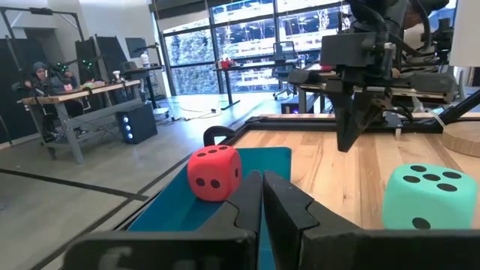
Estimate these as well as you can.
The camera sees the red die near (215, 172) at a depth of 40.5 cm.
Depth comparison of the tray and the turquoise die near (430, 196): the farther is the tray.
The true width of the red die near (215, 172) is 9.9 cm.
